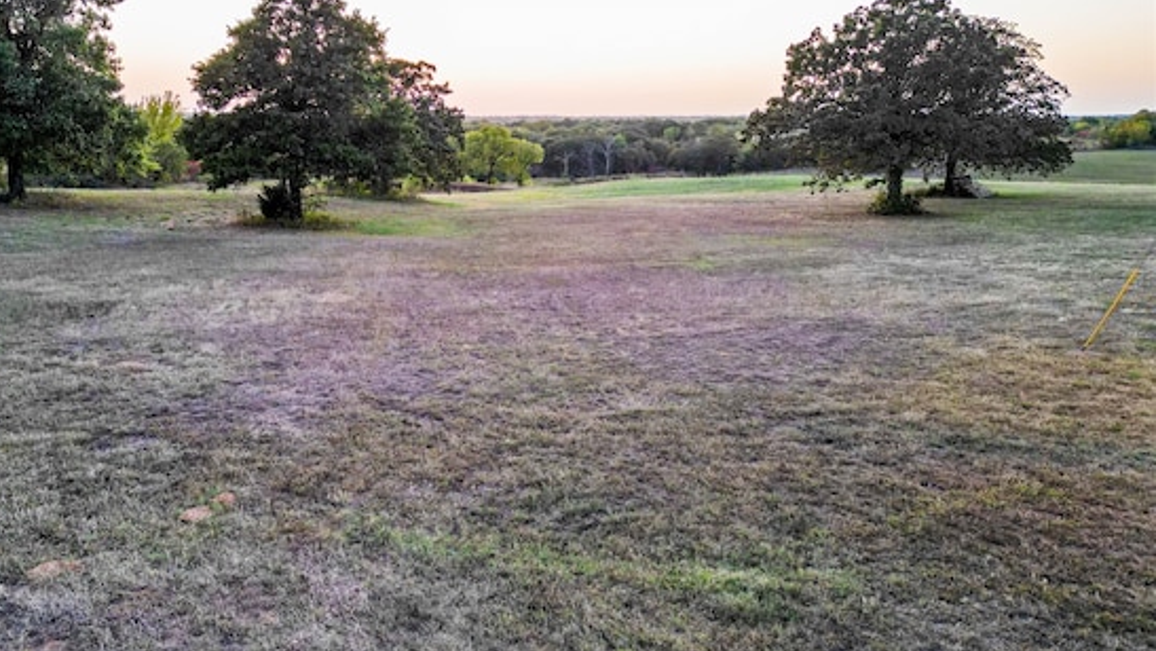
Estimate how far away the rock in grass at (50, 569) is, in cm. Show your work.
Opposite edges: (26, 576), (80, 563)
Physical span ≈ 20.5 cm
Span in the image = √((80 - 26)² + (576 - 563)²) = 56 px
Focal length ≈ 720 px
Distance from the camera = focal length × physical span / span in the image = 720 × 20.5 / 56 = 263.6 cm
